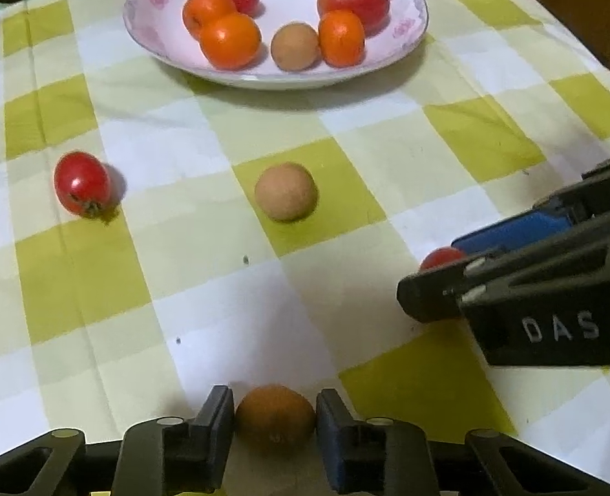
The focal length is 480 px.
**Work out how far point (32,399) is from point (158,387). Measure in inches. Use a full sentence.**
A straight line from point (32,399) to point (158,387) would be 2.1 in long.

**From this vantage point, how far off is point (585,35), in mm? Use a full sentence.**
The distance from the camera to point (585,35) is 678 mm.

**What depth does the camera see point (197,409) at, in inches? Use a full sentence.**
The range from the camera to point (197,409) is 6.7 in.

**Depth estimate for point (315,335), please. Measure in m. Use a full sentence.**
Point (315,335) has a depth from the camera of 0.190 m.

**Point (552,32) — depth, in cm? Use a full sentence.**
Looking through the camera, point (552,32) is about 33.0 cm away.

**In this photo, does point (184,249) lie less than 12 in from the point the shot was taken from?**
Yes

